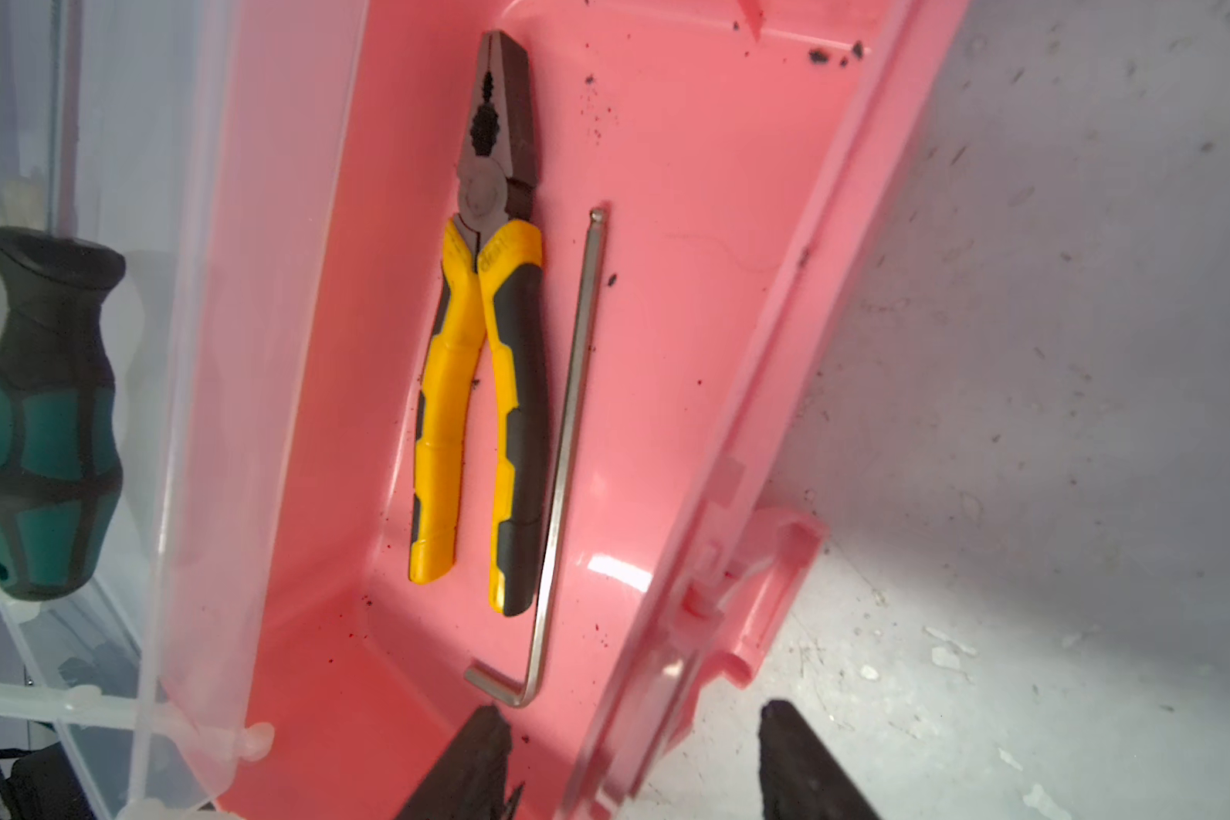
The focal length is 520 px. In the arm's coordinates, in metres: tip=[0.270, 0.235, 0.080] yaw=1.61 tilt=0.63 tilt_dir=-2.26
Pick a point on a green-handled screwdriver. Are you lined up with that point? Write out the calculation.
Green-handled screwdriver: pixel (46, 467)
Spot straight below the gripper: (733, 618)
Offset right in the picture ≈ -0.184 m
Offset up in the picture ≈ 0.038 m
Picture right, in the arm's axes = (cos(yaw), sin(yaw)) = (cos(1.61), sin(1.61)) = (-0.039, 0.999)
Picture up, in the arm's axes = (-sin(yaw), cos(yaw)) = (-0.999, -0.039)
Move = offset right * picture right + offset up * picture up = -0.184 * (-0.039, 0.999) + 0.038 * (-0.999, -0.039) = (-0.031, -0.185) m
Goal = tip + move = (0.270, 0.235) + (-0.031, -0.185) = (0.239, 0.050) m
Length of the move = sqrt((-0.031)^2 + (-0.185)^2) = 0.188 m
Lined up (within 0.02 m)? 0.188 >= 0.02, so no
